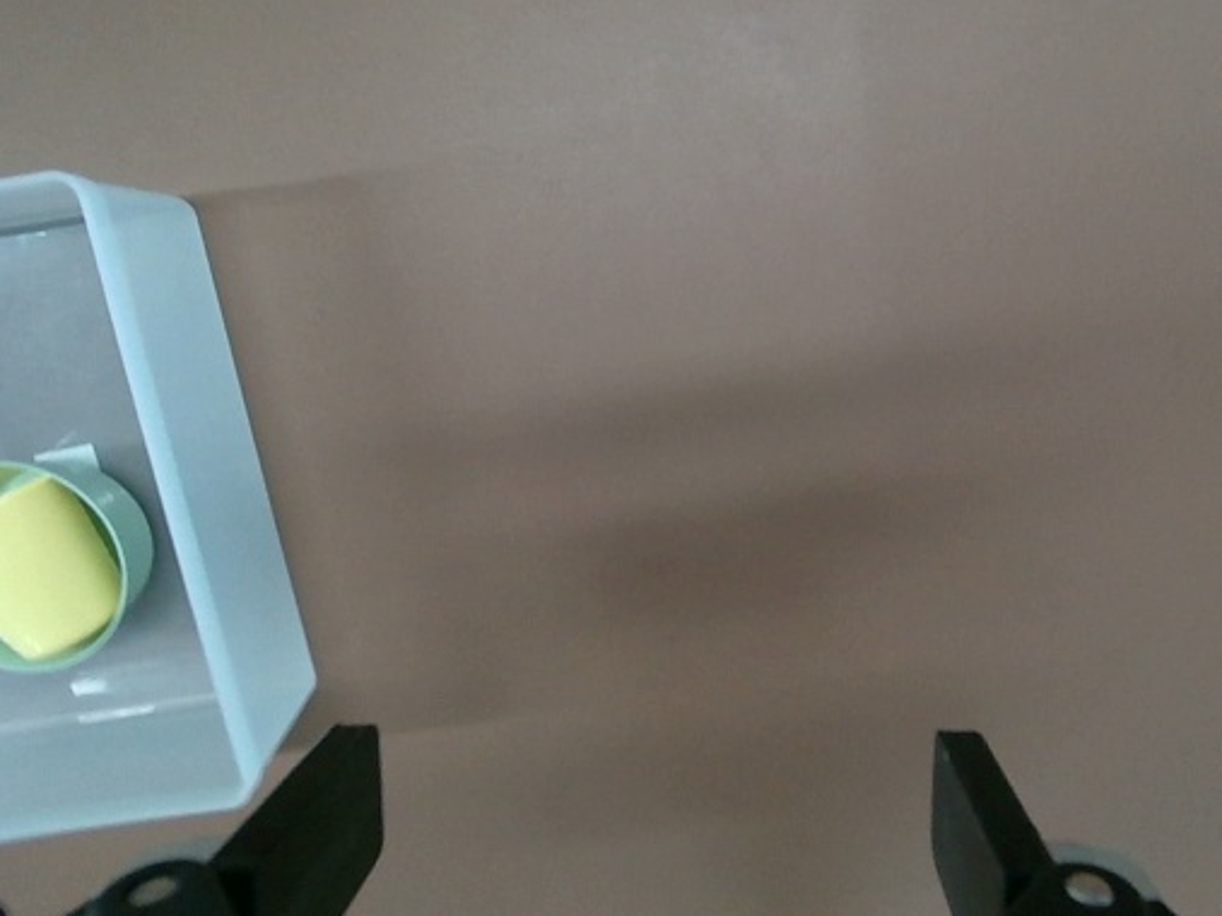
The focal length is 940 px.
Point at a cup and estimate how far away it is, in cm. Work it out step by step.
Position in the image: (27, 572)
Edge pixels: (49, 464), (49, 671)
Span in pixels = 671 - 464 = 207 px
True span ≈ 11.2 cm
Distance from the camera = focal length * true span / span in pixels = 940 * 11.2 / 207 = 50.9 cm
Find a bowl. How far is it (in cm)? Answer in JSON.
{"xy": [136, 538], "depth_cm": 52.9}
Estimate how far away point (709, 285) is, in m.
0.523
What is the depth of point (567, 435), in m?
0.543
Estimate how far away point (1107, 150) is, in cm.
50.7
